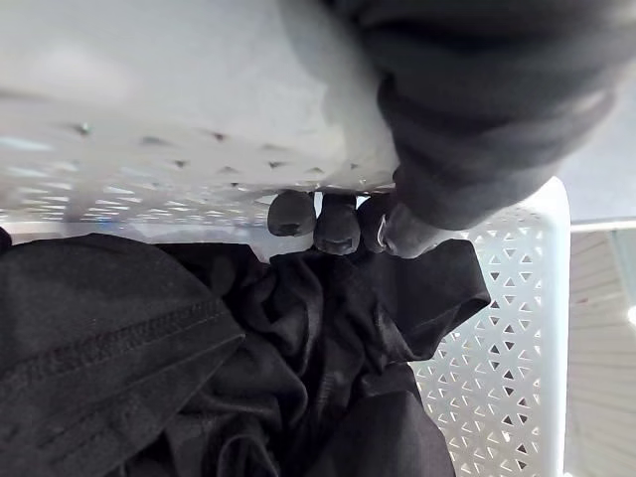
Q1. Farther one, the spot at pixel (356, 171) or the spot at pixel (487, 415)?
A1. The spot at pixel (487, 415), by depth.

Q2. Need depth of the spot at pixel (2, 184) from the camera.
A2. About 0.079 m from the camera.

Q3. Can you tell me which is farther away, the spot at pixel (259, 35) or the spot at pixel (257, 174)?
A3. The spot at pixel (257, 174), by depth.

Q4. Not the pixel distance, the real one: how far is the spot at pixel (259, 35) from the spot at pixel (257, 174)?
A4. It's about 0.042 m.

